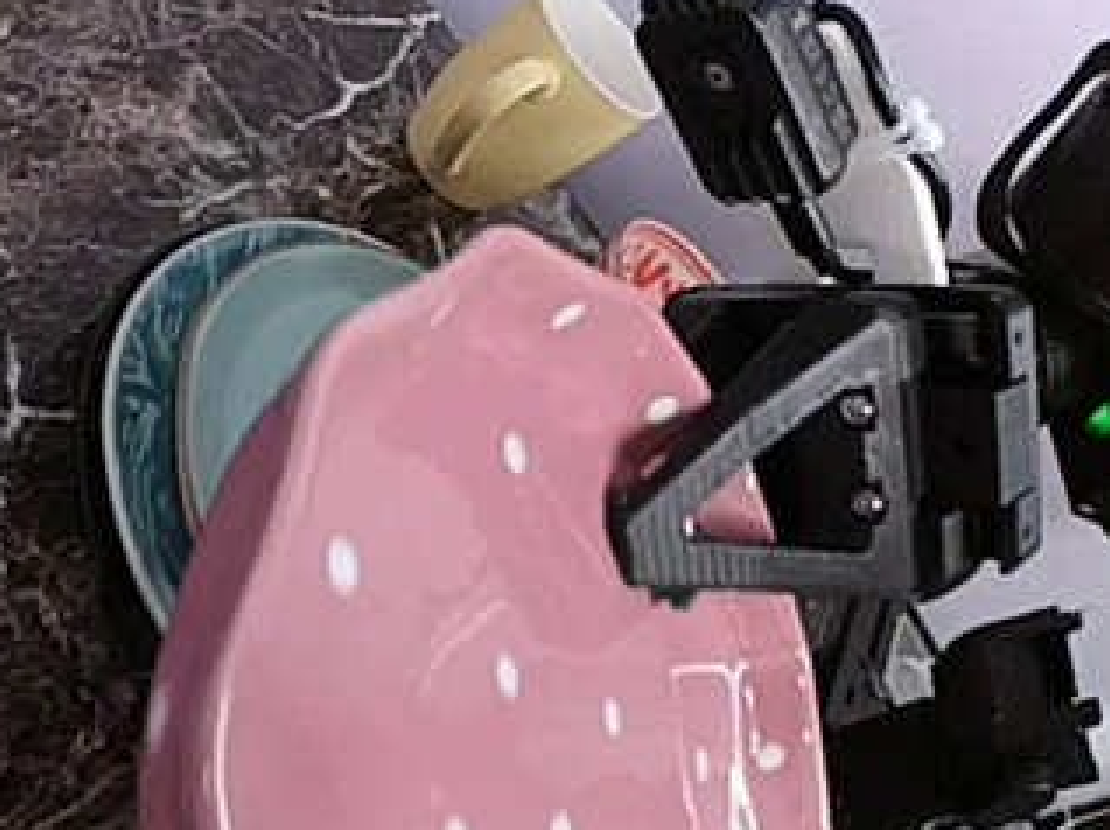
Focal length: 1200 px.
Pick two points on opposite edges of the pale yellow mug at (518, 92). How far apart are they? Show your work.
Actual size ~ 7.5 cm
Edges: (474, 40), (583, 168)
Size in pixels = sqrt((583 - 474)**2 + (168 - 40)**2) = 168 px
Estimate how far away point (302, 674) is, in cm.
14.9
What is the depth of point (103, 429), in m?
0.323
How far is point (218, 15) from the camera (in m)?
0.491
